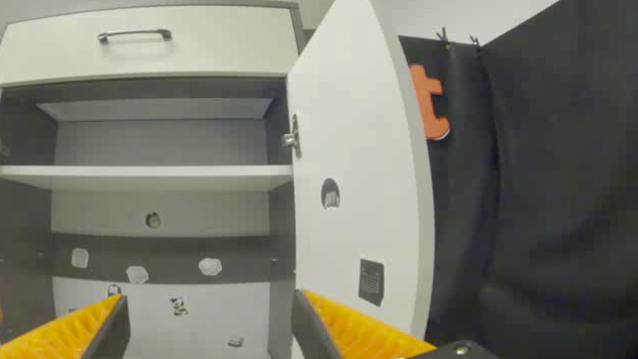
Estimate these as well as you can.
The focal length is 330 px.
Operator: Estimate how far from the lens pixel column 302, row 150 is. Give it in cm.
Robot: Estimated at 43.4 cm.
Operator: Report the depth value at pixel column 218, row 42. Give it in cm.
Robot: Pixel column 218, row 42 sits about 43.1 cm away.
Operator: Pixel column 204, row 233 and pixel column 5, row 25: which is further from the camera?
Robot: Pixel column 204, row 233, I'd say.
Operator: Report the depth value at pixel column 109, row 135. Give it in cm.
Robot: Estimated at 58.8 cm.
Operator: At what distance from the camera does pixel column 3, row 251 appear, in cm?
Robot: Pixel column 3, row 251 sits about 32.7 cm away.
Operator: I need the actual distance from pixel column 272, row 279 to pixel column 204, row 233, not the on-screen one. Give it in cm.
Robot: 18.6 cm or so.
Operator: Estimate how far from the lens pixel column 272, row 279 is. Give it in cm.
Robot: Looks like 66.0 cm.
